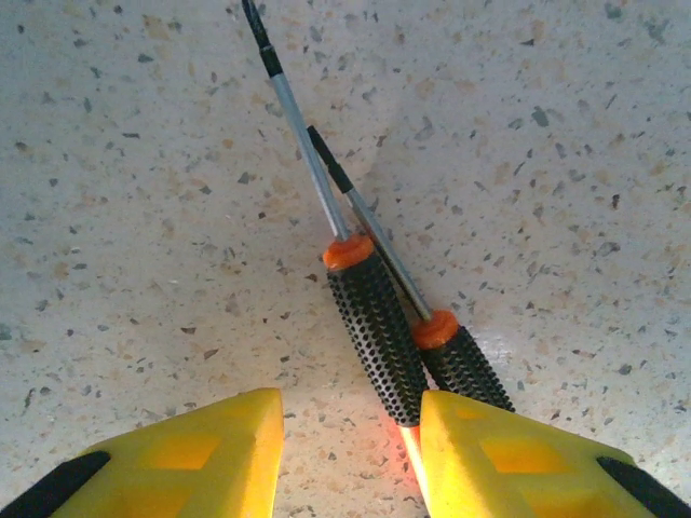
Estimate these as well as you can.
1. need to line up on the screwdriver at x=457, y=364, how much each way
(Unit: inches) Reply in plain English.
Translate 0.9 inches right and 0.3 inches up.
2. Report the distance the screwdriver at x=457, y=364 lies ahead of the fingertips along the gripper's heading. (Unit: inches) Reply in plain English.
About 0.3 inches.
